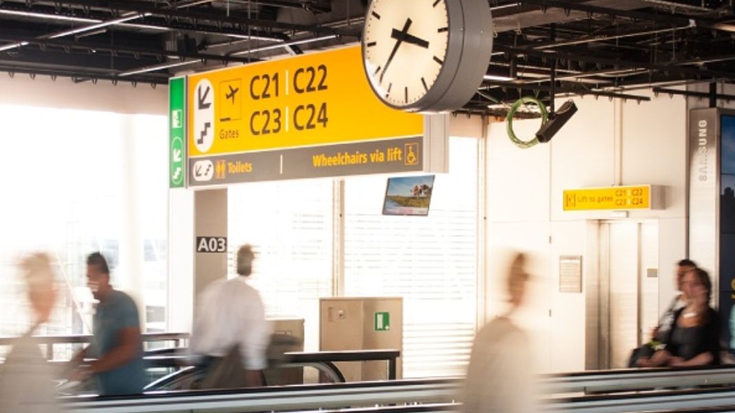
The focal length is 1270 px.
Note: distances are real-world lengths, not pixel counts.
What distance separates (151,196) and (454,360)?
20.1ft

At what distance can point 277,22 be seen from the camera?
1322 cm

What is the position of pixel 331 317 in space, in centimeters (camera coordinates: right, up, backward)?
(-47, -145, -1659)

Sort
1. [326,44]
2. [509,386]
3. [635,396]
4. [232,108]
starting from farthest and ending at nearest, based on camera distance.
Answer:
[326,44], [232,108], [635,396], [509,386]

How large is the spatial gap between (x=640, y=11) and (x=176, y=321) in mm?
7888

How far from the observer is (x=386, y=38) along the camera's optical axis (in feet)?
21.6

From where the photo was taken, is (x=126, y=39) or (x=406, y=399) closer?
(x=406, y=399)

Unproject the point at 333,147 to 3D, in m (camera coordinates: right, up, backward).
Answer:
(-0.25, 0.43, -9.25)

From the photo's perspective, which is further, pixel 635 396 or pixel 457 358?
pixel 457 358

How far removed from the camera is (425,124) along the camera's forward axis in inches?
333

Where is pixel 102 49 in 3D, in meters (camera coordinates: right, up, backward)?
(-3.18, 1.89, -15.29)

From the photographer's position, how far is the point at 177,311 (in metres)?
17.5

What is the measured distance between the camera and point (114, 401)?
22.7 feet

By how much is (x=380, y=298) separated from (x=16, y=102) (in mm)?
5365

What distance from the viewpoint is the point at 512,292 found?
529cm

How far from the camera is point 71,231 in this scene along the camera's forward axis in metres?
17.0

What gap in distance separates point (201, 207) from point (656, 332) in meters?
8.22

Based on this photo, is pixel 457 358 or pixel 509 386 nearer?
pixel 509 386

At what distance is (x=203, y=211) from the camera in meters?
17.0

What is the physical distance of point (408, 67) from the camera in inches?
251

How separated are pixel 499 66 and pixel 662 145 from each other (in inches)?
108

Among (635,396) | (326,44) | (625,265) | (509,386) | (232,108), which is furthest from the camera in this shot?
(625,265)

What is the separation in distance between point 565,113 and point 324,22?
479cm
